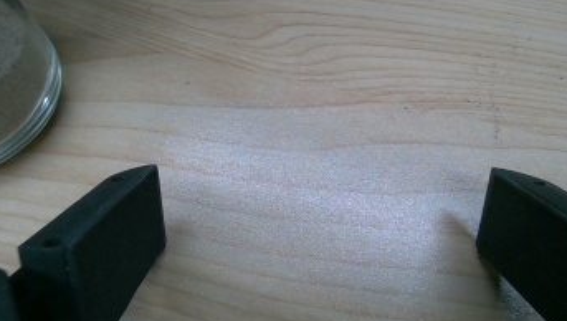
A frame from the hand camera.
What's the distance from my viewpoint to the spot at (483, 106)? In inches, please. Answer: The spot at (483, 106) sits about 2.8 inches away.
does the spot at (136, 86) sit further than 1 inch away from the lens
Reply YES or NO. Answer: YES
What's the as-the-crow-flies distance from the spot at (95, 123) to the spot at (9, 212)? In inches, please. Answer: It's about 0.8 inches.
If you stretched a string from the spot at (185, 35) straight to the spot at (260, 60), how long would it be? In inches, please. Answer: 0.7 inches
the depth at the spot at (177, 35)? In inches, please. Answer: I'd estimate 3.2 inches.
